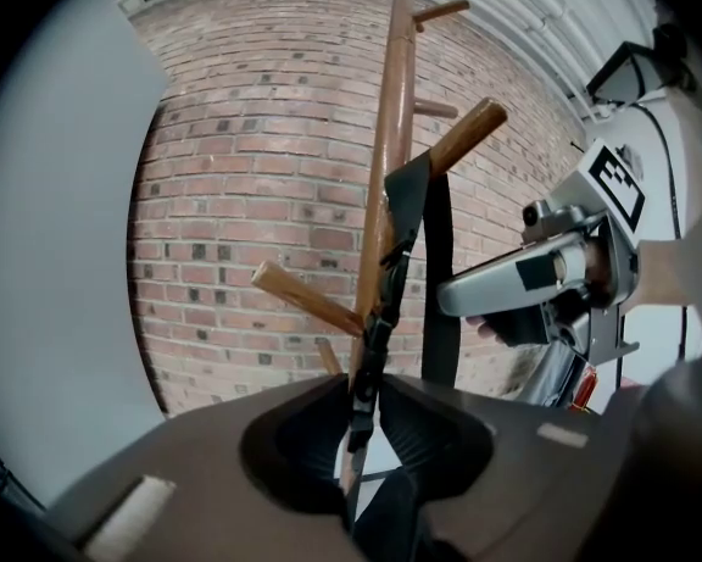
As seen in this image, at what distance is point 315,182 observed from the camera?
1.439 ft

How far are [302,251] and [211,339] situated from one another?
0.376m

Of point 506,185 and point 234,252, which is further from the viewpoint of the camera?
point 506,185

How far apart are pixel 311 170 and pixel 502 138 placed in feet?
2.481

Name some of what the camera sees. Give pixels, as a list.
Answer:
- strap (389,304)
- upward-slanting peg (467,126)

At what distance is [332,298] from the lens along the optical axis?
49.6 cm

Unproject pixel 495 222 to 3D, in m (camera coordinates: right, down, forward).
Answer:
(0.517, -0.218, 0.536)

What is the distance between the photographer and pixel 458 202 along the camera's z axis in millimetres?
504

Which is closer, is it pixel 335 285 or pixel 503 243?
pixel 335 285

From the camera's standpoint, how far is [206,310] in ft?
1.461

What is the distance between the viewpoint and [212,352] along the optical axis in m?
0.465

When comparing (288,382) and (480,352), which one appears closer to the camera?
(288,382)

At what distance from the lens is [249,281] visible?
0.454 m

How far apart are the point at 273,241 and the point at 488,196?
27.74 inches

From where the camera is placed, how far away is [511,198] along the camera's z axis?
0.531 meters

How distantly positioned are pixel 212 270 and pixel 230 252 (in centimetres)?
7.1

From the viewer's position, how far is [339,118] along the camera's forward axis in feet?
1.357

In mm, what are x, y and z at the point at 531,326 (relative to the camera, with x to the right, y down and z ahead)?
(141, 35, 103)
